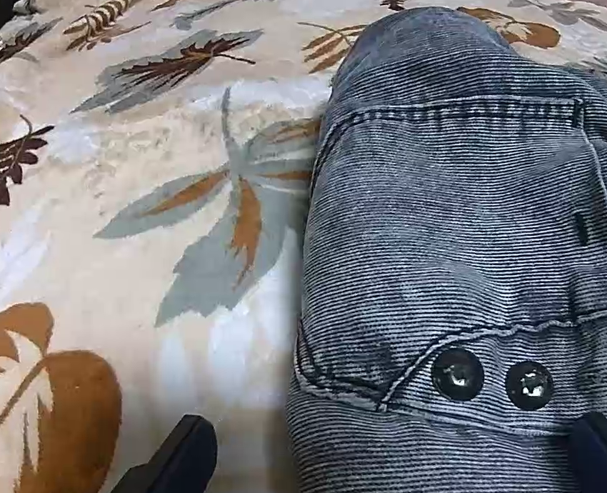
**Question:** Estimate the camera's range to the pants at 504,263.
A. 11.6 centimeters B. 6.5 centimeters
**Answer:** A

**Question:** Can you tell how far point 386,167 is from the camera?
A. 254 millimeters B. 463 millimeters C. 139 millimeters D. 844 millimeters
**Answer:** C

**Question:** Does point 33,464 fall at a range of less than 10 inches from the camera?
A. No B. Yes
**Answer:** B

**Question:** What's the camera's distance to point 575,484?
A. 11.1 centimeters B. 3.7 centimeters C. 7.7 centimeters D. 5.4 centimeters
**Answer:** C

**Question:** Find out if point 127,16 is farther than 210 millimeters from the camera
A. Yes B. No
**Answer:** A

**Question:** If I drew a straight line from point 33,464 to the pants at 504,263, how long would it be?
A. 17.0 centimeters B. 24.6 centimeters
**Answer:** A

